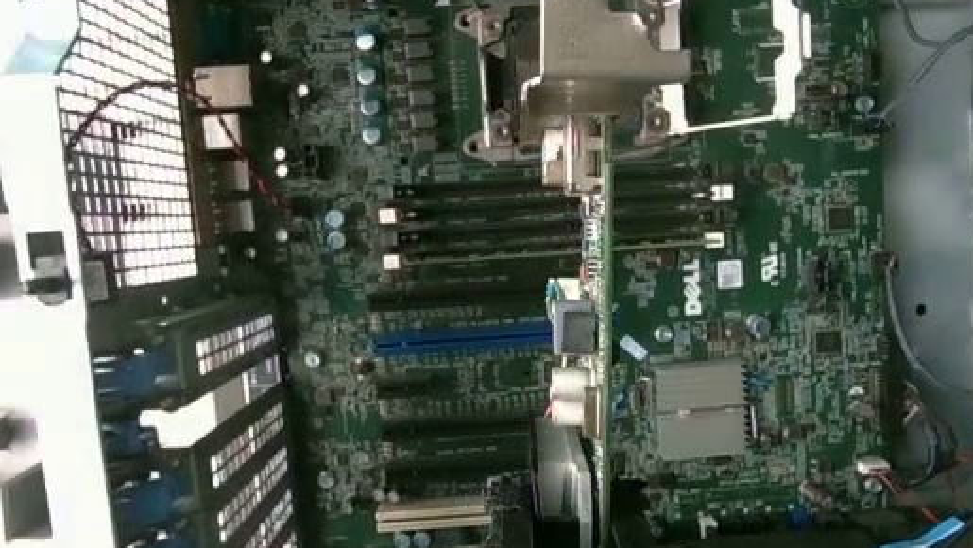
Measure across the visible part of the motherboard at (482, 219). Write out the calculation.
Actual size ≈ 29.0 cm
Edge pixels: (262, 233), (881, 196)
Apparent size = √((881 − 262)² + (233 − 196)²) = 620 px
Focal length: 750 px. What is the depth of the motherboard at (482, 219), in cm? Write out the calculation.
Distance = focal length × actual size / apparent size = 750 × 29.0 / 620 = 35.1 cm
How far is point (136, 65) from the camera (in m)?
0.269
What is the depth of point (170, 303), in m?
0.280
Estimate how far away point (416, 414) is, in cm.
35.5
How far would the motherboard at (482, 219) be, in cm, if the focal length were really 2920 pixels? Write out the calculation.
Distance = focal length × actual size / apparent size = 2920 × 29.0 / 620 = 136.6 cm
